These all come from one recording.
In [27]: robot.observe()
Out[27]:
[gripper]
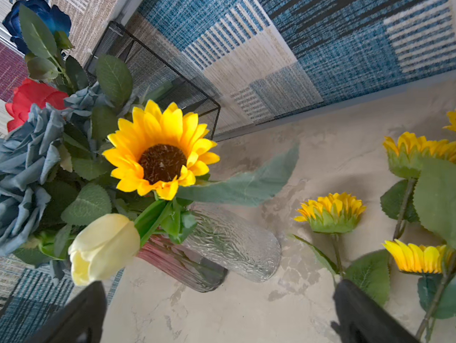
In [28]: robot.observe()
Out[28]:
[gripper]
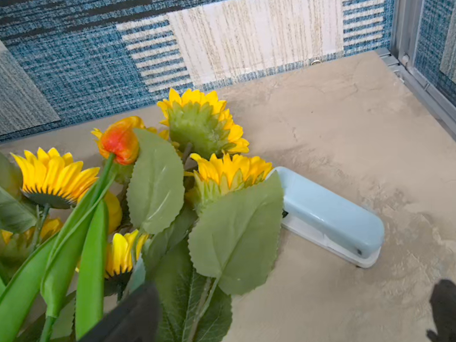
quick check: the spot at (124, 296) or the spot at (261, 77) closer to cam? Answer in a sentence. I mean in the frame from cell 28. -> From the camera's viewpoint, the closer of the spot at (124, 296) and the spot at (261, 77) is the spot at (124, 296).
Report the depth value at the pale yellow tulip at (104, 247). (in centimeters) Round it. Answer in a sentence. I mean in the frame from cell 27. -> As far as I can tell, the pale yellow tulip at (104, 247) is 14 cm from the camera.
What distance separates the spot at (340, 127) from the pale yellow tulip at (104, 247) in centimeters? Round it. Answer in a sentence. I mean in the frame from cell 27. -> The distance from the spot at (340, 127) to the pale yellow tulip at (104, 247) is 44 cm.
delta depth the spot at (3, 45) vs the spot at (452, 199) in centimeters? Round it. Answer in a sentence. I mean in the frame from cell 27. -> Subtracting the depth of the spot at (452, 199) from that of the spot at (3, 45) gives 41 cm.
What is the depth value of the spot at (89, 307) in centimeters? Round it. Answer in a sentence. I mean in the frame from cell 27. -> The spot at (89, 307) lies at roughly 9 cm from the camera.
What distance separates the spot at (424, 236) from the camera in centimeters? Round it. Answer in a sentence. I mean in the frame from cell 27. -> From where the picture was taken, the spot at (424, 236) is about 30 cm away.
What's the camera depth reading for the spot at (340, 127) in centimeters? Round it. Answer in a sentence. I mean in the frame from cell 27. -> The image puts the spot at (340, 127) at a depth of 45 cm.
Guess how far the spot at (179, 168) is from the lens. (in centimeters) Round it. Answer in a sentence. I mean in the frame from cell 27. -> The spot at (179, 168) has a depth from the camera of 17 cm.
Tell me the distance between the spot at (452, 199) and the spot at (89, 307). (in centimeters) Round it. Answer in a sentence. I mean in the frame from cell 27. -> Taking depth into account, the spot at (452, 199) and the spot at (89, 307) are 31 cm apart.
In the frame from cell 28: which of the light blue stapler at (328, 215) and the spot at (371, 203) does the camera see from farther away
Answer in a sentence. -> Seen from the camera, of the light blue stapler at (328, 215) and the spot at (371, 203) the further one is the spot at (371, 203).
